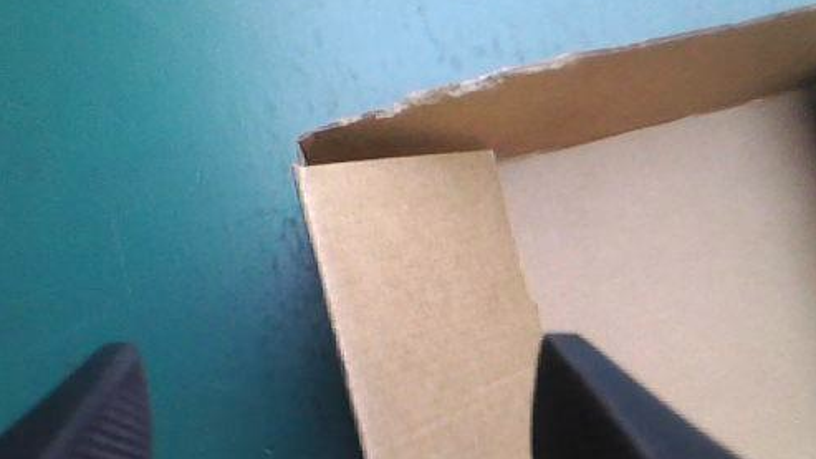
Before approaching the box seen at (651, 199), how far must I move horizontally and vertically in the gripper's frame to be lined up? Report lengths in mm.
129 millimeters right, then 53 millimeters down
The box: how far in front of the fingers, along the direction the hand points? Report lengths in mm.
208 millimeters
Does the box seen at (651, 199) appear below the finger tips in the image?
no
